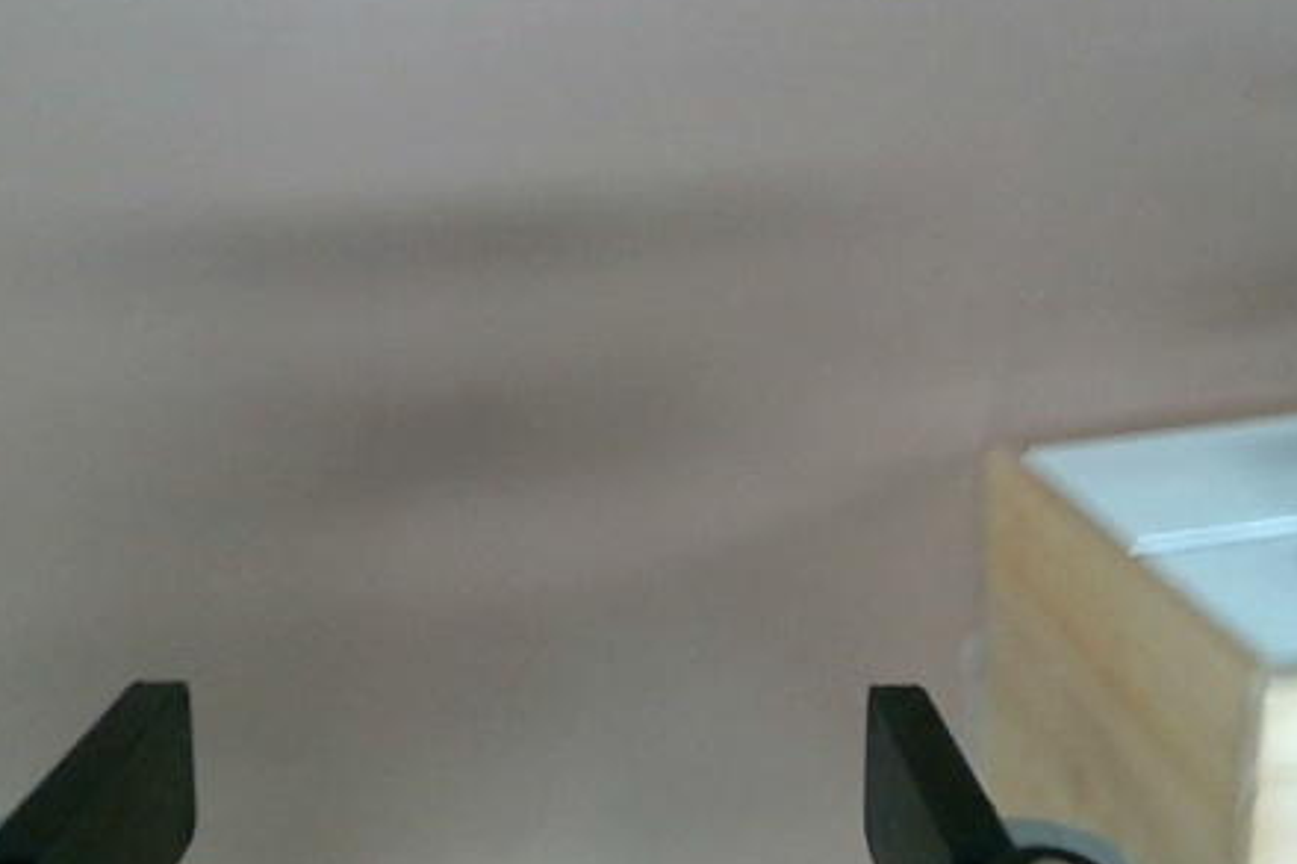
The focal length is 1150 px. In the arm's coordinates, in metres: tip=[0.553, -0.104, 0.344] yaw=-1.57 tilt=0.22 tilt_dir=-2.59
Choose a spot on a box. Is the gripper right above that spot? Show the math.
Box: pixel (1274, 720)
Where the gripper would land: (488, 207)
Gap right in the image ≈ 0.250 m
Gap up in the image ≈ -0.144 m
Image right, in the arm's axes = (cos(yaw), sin(yaw)) = (cos(-1.57), sin(-1.57)) = (0.001, -1.000)
Image up, in the arm's axes = (-sin(yaw), cos(yaw)) = (1.000, 0.001)
Move = gap right × image right + gap up × image up = 0.250 × (0.001, -1.000) + (-0.144) × (1.000, 0.001) = (-0.144, -0.250) m
Goal = tip + move = (0.553, -0.104) + (-0.144, -0.250) = (0.409, -0.354) m
Length of the move = √((-0.144)² + (-0.250)²) = 0.289 m
Lined up (within 0.02 m)? 0.289 ≥ 0.02, so no
